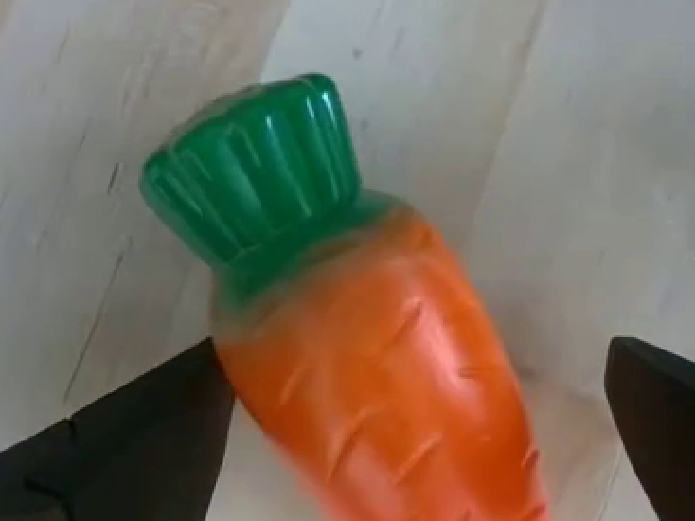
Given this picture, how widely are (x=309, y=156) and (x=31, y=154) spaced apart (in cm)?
5.1

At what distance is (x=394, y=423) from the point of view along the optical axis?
0.078 meters

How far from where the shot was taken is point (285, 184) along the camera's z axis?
0.288ft

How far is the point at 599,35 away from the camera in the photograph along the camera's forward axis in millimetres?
116

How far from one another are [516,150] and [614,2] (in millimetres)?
36

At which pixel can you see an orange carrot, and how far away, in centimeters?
[383,415], 7.8 centimeters

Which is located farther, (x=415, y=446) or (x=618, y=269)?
(x=618, y=269)

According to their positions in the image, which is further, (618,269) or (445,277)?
(618,269)

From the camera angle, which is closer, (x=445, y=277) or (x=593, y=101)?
(x=445, y=277)

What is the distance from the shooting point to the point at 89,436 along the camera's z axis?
0.069m

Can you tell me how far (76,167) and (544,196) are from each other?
0.276 feet

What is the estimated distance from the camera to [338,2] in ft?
0.365

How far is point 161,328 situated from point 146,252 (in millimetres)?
13

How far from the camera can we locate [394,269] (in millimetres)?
79

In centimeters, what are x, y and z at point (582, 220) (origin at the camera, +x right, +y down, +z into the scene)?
(4.5, -0.8, 11.6)

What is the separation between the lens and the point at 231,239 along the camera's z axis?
0.089 m

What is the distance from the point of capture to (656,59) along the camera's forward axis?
117mm

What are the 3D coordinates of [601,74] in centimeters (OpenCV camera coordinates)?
(4.9, -3.6, 11.6)
